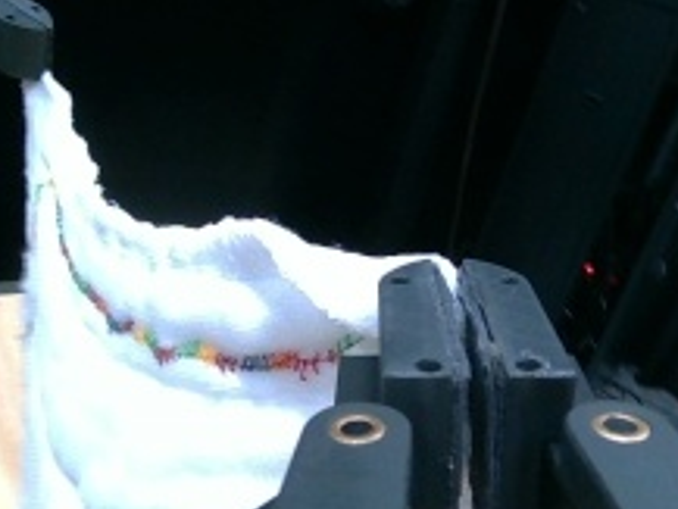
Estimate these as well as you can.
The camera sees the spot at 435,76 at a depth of 5 feet.
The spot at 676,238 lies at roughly 6 feet from the camera.
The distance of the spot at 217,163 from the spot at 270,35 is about 1 foot.
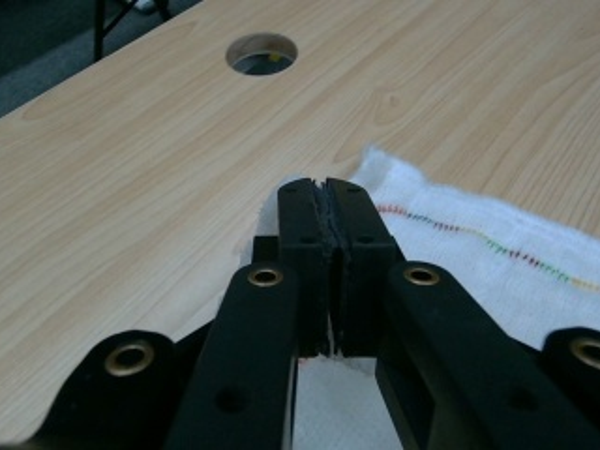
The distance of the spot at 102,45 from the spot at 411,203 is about 4 feet.
